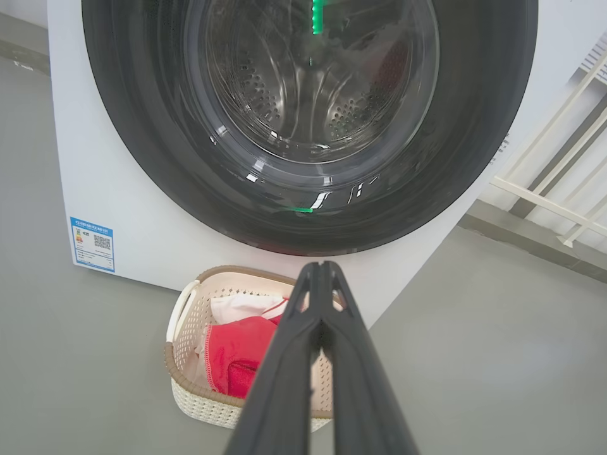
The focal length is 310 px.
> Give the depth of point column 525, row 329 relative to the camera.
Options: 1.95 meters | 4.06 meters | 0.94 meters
0.94 meters
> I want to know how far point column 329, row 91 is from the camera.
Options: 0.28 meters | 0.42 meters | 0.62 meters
0.42 meters
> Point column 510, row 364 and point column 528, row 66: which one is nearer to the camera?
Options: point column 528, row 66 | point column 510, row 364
point column 528, row 66
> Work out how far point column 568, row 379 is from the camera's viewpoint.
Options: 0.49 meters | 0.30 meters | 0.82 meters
0.82 meters
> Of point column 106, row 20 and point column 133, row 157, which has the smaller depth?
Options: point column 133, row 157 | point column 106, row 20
point column 106, row 20
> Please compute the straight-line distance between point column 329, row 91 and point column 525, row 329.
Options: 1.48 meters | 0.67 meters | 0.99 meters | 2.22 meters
0.99 meters
